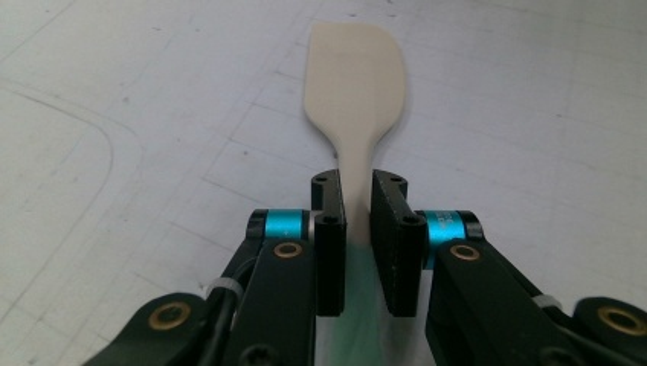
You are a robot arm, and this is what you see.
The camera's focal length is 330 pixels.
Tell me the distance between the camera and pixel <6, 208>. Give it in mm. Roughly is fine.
Somewhere near 122 mm.
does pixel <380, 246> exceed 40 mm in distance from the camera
Yes
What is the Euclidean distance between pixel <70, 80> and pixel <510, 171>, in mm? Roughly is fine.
Estimated: 193 mm.
